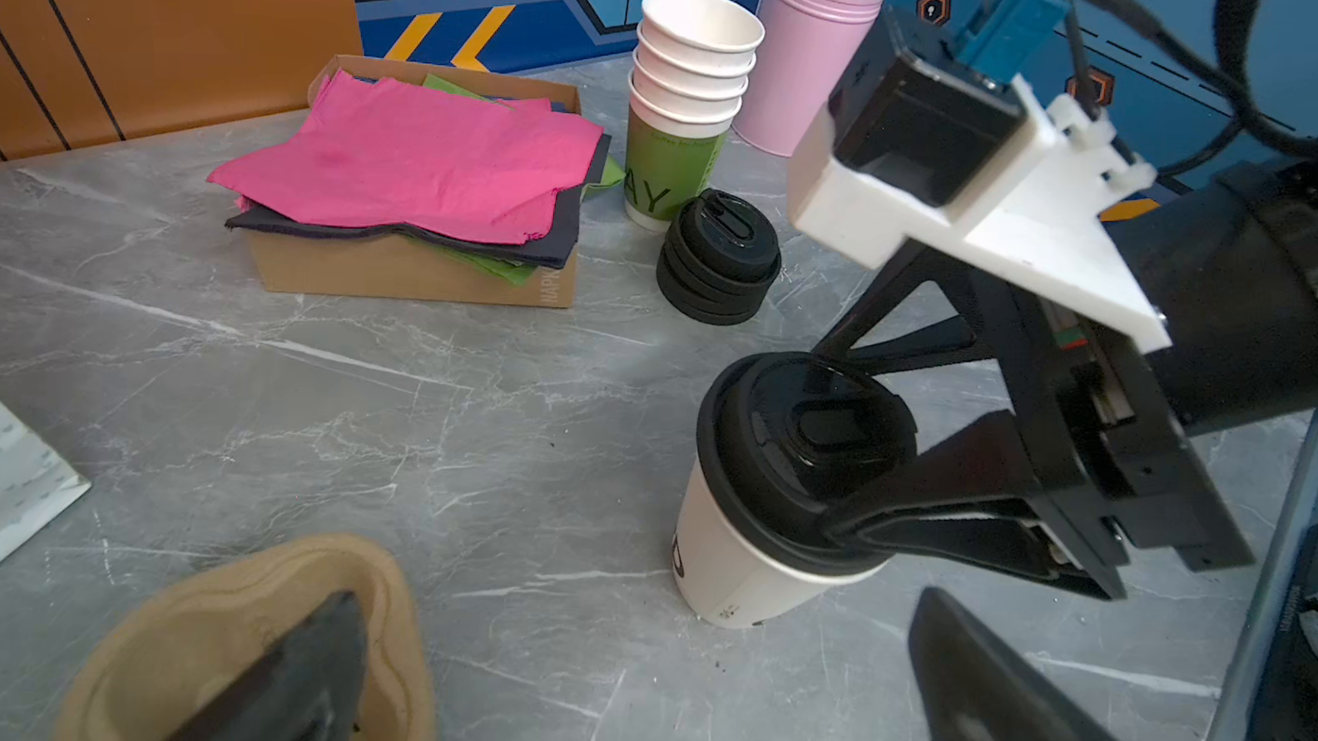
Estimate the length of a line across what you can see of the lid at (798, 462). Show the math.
True size: about 7.7 cm
Opposite edges: (774, 557), (826, 360)
Size in pixels = sqrt((826 - 774)^2 + (557 - 360)^2) = 204 px
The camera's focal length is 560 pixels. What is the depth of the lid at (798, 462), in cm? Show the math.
Distance from the camera = focal length * true size / size in pixels = 560 * 7.7 / 204 = 21.1 cm
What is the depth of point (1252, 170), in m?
0.141
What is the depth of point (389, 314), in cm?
38.0
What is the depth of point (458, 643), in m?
0.266
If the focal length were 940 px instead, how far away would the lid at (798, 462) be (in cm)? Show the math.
Distance from the camera = focal length * true size / size in pixels = 940 * 7.7 / 204 = 35.5 cm
